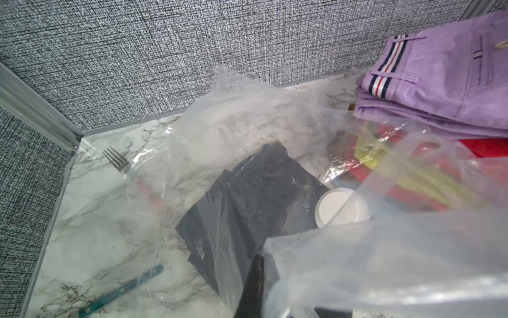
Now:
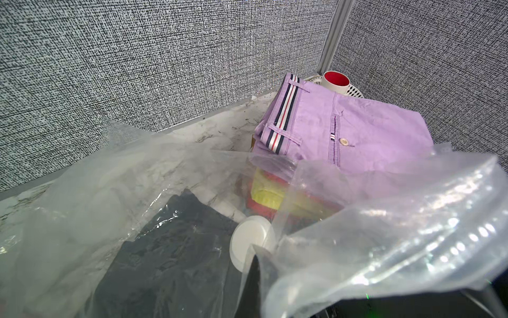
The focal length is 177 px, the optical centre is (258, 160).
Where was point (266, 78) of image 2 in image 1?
[373, 49]
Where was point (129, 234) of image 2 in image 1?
[228, 166]
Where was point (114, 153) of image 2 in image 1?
[221, 101]
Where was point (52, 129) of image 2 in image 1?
[186, 73]
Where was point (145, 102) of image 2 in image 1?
[253, 59]
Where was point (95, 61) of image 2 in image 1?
[226, 13]
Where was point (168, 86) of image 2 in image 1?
[275, 45]
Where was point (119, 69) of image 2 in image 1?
[241, 23]
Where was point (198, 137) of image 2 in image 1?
[292, 99]
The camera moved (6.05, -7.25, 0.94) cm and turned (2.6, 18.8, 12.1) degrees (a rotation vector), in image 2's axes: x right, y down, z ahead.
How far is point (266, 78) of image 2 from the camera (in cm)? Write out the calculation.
Same point in image 1: (373, 49)
Lens distortion: small, but non-square pixels can throw off triangulation
Estimated depth ~ 62.9 cm
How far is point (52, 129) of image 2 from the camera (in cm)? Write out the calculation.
Same point in image 1: (186, 73)
Lens distortion: small, but non-square pixels can throw off triangulation
Estimated depth ~ 35.2 cm
